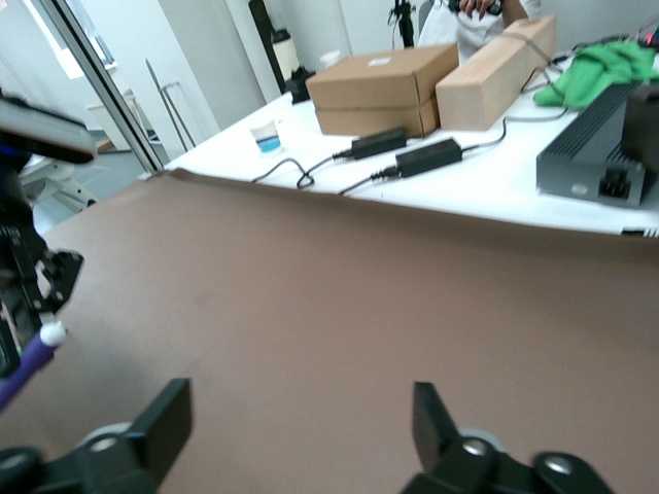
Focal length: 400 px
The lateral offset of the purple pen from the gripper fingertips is 21.2 cm to the left.
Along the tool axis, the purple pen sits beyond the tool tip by 13.7 cm.
